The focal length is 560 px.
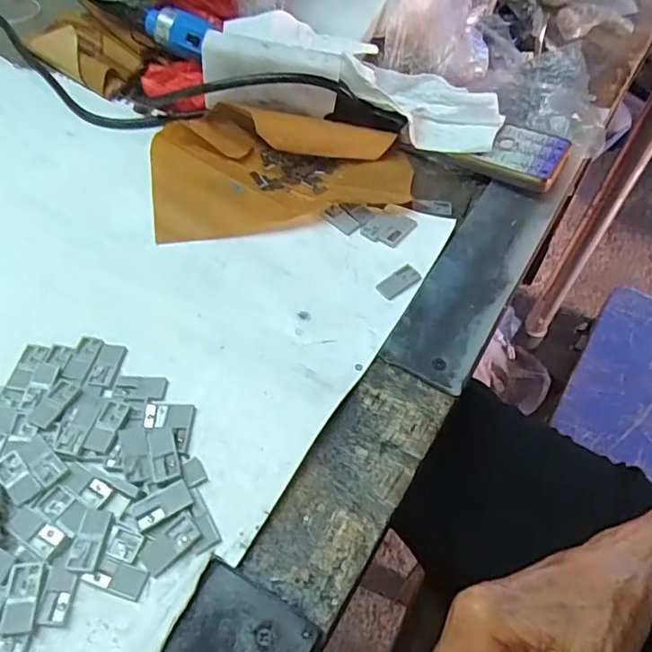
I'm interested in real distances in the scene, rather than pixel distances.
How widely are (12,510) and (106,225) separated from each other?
8.10 inches

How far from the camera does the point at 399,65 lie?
19.47 inches

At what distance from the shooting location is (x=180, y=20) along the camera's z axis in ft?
1.640

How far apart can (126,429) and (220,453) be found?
5.1 cm

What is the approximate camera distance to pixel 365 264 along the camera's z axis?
38.2 centimetres

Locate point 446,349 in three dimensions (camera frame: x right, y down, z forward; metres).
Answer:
(0.072, 0.014, 0.336)

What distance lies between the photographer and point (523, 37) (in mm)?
573

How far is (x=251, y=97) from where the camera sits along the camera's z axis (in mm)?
450

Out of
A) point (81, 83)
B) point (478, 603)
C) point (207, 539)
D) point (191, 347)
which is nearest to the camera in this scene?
point (478, 603)

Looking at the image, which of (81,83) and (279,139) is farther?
(81,83)

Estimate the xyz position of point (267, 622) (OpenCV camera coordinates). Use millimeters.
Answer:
(-25, 125, 238)

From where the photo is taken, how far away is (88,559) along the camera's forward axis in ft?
0.841

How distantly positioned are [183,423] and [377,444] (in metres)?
0.103

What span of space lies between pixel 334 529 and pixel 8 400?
18.9cm

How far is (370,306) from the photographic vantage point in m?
0.360

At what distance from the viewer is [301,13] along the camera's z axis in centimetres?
50.4

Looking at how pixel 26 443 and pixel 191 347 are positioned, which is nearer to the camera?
pixel 26 443

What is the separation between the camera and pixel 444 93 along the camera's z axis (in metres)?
0.463

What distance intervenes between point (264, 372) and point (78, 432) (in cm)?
10.1

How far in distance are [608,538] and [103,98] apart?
0.504 metres

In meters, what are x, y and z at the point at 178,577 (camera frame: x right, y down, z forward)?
(-0.067, 0.114, 0.255)

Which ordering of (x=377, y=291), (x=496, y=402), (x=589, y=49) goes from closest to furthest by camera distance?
(x=377, y=291) → (x=496, y=402) → (x=589, y=49)
